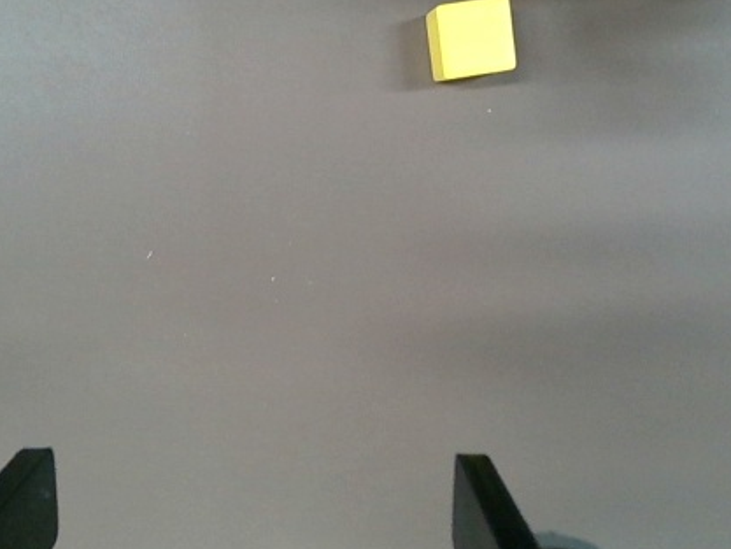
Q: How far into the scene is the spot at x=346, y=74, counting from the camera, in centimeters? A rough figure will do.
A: 50 cm
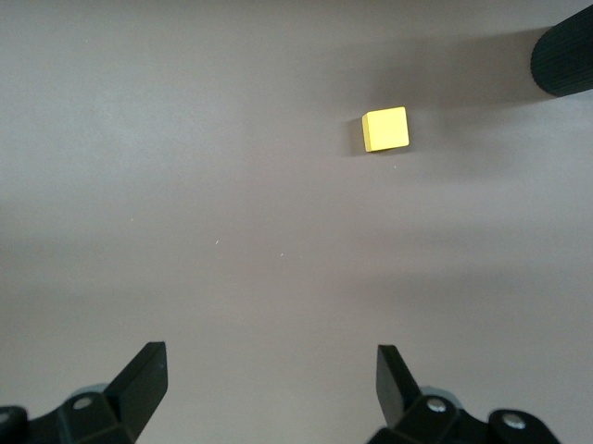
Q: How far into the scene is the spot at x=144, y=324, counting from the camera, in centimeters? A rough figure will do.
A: 57 cm
